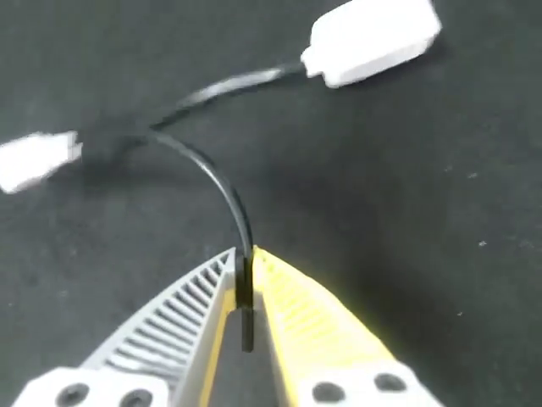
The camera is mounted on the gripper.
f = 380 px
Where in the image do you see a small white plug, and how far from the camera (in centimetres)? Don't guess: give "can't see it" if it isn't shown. (34, 162), 18.9 cm
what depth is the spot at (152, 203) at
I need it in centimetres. 19.2 cm.
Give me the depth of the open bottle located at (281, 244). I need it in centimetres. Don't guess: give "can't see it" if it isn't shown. can't see it
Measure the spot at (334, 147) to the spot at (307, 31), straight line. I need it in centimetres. 6.6 cm.
